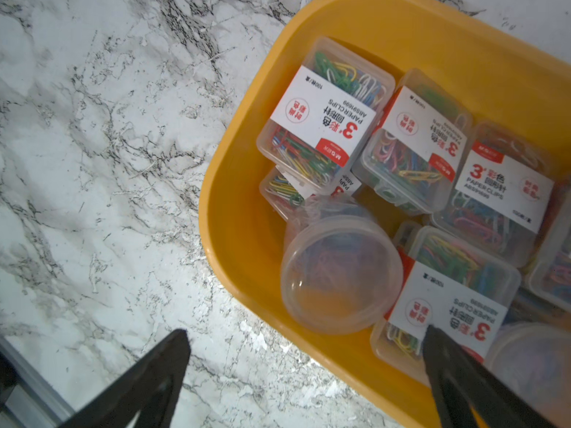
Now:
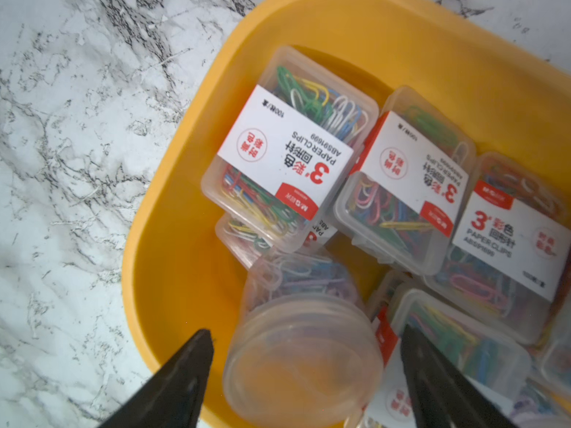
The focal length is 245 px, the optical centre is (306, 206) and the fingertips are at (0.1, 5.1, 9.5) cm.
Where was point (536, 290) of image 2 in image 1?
[524, 225]
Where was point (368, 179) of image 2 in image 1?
[386, 138]
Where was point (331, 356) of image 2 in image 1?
[363, 261]
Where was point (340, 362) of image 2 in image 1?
[369, 266]
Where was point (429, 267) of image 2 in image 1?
[437, 204]
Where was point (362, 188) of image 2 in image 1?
[382, 146]
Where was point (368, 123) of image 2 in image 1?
[386, 95]
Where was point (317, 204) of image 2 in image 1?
[348, 154]
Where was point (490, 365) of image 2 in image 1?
[489, 285]
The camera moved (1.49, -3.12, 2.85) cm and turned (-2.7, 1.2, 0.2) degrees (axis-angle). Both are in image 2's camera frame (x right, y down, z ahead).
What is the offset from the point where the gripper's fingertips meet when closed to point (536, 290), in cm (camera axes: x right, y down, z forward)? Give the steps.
Match in image 1: (524, 225)
Lens distortion: small
Corrected for the turn = (524, 225) rotated by (2.7, -1.2, -0.2) degrees = (515, 212)
Disparity in y = 212 - 290 = -78 px
Pixels from centre = 212 - 206 = 6 px
Depth = (focal length × move down - pixels from centre × move ahead) / disparity = (245 × (-3.12) - 6 × 2.85) / (-78) = (-764.4 - 17.1) / (-78) = -781.5 / (-78) = 10.0 cm
Right of the camera ≈ 9.4 cm
Down from the camera ≈ 3.2 cm
Offset = (right, down, depth) - fingertips = (9.4, 3.2, 10.0) - (0.1, 5.1, 9.5) = (9.3, -1.9, 0.5) cm
Would the fingertips close on that exact spot? no
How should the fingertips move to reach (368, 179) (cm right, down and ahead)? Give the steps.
Match in image 1: (386, 138)
Lens distortion: small
Corrected for the turn = (386, 138) rotated by (2.7, -1.2, -0.2) degrees = (381, 126)
Disparity in y = 126 - 179 = -53 px
Pixels from centre = 126 - 206 = -80 px
Depth = (focal length × move down - pixels from centre × move ahead) / disparity = (245 × (-3.12) - (-80) × 2.85) / (-53) = (-764.4 - (-228)) / (-53) = -536.4 / (-53) = 10.1 cm
Right of the camera = (x - centre x) × depth / focal length = (368 - 306) × 10.1 / 245 = 2.6 cm
Down from the camera = (y - centre y) × depth / focal length = (179 - 206) × 10.1 / 245 = -1.1 cm
Offset = (right, down, depth) - fingertips = (2.6, -1.1, 10.1) - (0.1, 5.1, 9.5) = (2.5, -6.2, 0.6) cm
Would the fingertips close on that exact spot? no
